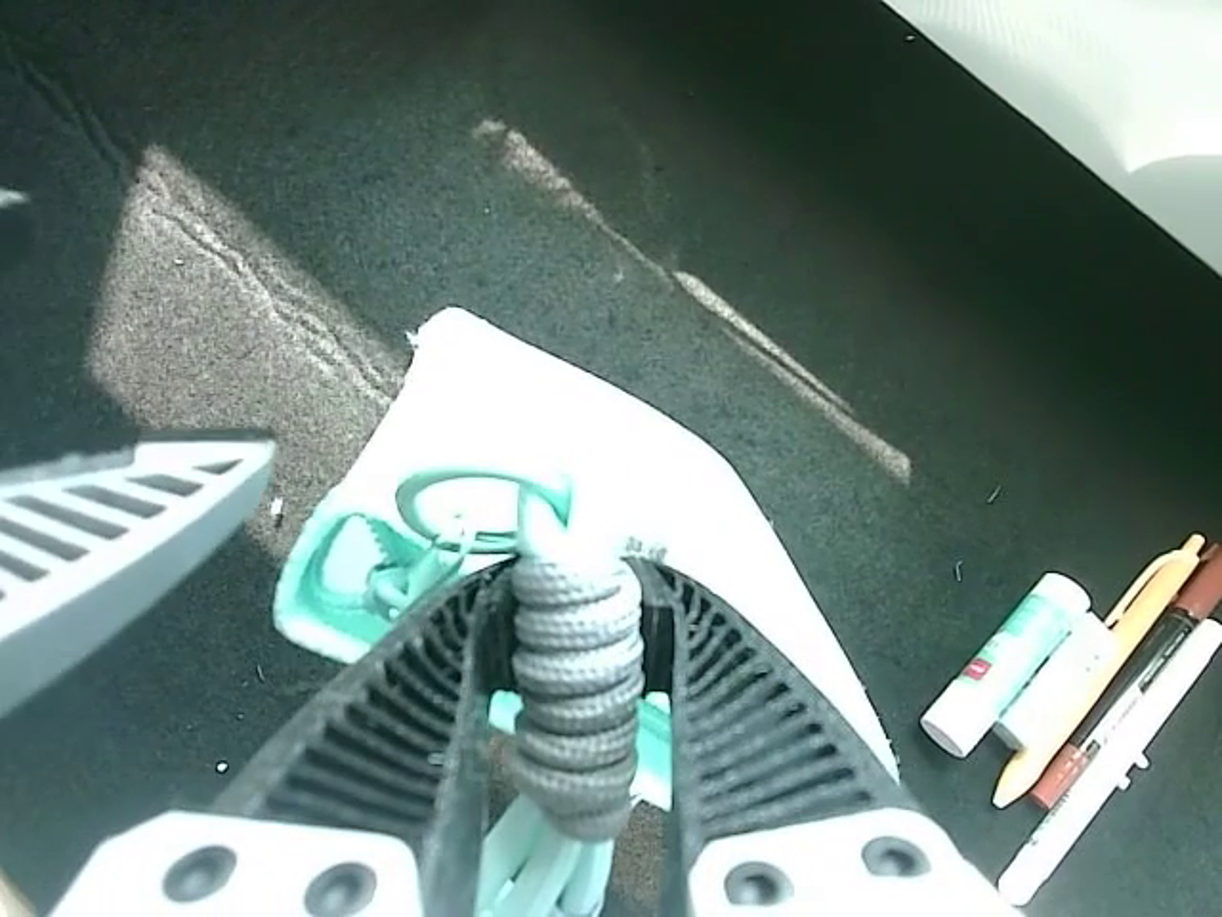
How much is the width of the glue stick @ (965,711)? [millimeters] 22
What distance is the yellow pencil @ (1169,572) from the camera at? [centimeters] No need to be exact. 37
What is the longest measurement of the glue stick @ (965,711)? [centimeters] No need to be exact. 9
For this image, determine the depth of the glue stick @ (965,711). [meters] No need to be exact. 0.34
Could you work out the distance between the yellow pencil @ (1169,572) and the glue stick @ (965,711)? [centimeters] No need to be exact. 12
